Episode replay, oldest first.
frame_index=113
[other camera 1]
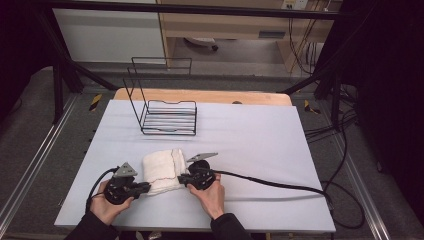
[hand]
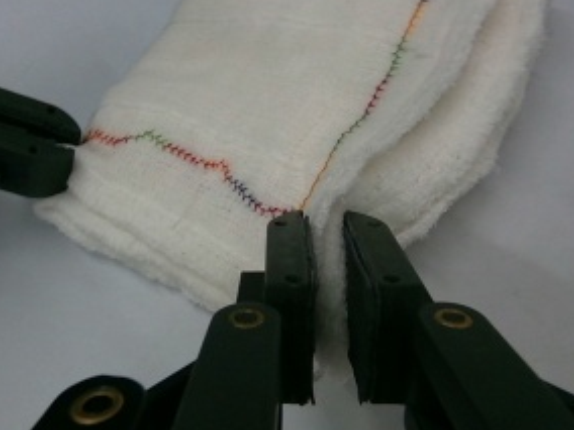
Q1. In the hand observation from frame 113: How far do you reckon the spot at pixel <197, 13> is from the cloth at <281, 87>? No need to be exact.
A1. 0.07 meters

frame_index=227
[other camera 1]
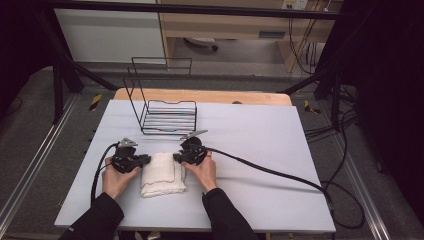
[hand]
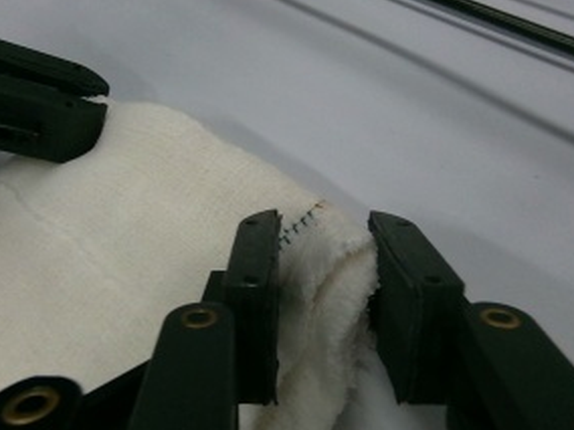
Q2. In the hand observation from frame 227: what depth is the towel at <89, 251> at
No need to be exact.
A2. 0.12 meters

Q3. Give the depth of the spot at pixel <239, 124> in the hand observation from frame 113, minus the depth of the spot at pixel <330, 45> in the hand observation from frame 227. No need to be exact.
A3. -0.03 meters

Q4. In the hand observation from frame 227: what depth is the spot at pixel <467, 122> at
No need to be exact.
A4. 0.13 meters

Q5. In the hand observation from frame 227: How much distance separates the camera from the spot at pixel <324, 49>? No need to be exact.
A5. 0.16 meters

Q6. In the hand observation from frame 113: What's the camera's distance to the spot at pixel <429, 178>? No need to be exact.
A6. 0.10 meters

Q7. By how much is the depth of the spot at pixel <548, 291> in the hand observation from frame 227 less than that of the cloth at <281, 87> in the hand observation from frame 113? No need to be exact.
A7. 0.03 meters

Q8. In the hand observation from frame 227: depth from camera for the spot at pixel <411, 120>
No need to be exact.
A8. 0.13 meters

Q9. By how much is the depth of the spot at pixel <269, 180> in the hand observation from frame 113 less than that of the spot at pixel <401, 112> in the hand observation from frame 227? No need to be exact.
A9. 0.02 meters

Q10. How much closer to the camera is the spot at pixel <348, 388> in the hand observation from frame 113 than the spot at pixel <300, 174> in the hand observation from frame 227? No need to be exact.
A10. 0.04 meters

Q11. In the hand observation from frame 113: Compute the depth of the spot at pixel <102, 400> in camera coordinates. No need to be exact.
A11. 0.05 meters

